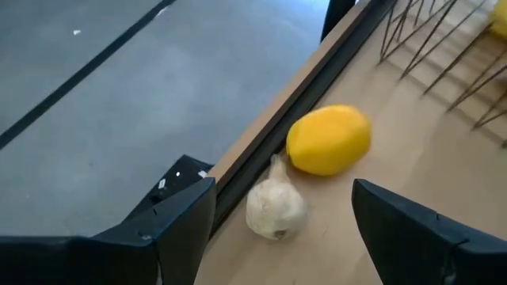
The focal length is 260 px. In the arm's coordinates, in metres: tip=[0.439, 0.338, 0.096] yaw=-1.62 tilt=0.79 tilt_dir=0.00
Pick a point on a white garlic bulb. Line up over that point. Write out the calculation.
White garlic bulb: at (275, 207)
Going straight down, the gripper lands at: (277, 215)
Gap right in the picture ~ -0.001 m
Gap up in the picture ~ 0.005 m
Picture right, in the arm's axes = (cos(yaw), sin(yaw)) = (cos(-1.62), sin(-1.62)) = (-0.049, -0.999)
Picture up, in the arm's axes = (-sin(yaw), cos(yaw)) = (0.999, -0.049)
Move = gap right * picture right + gap up * picture up = -0.001 * (-0.049, -0.999) + 0.005 * (0.999, -0.049) = (0.005, 0.001) m
Goal = tip + move = (0.439, 0.338) + (0.005, 0.001) = (0.444, 0.339) m
Distance to move = sqrt(0.005**2 + 0.001**2) = 0.005 m
Lined up already (within 0.02 m)? 0.005 < 0.02, so yes
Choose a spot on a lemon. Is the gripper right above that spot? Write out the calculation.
Lemon: at (329, 140)
Going straight down, the gripper lands at: (277, 215)
Gap right in the picture ~ 0.039 m
Gap up in the picture ~ 0.051 m
Picture right, in the arm's axes = (cos(yaw), sin(yaw)) = (cos(-1.62), sin(-1.62)) = (-0.049, -0.999)
Picture up, in the arm's axes = (-sin(yaw), cos(yaw)) = (0.999, -0.049)
Move = gap right * picture right + gap up * picture up = 0.039 * (-0.049, -0.999) + 0.051 * (0.999, -0.049) = (0.049, -0.041) m
Goal = tip + move = (0.439, 0.338) + (0.049, -0.041) = (0.488, 0.297) m
Distance to move = sqrt(0.049**2 + (-0.041)**2) = 0.064 m
Lined up (within 0.02 m)? 0.064 >= 0.02, so no
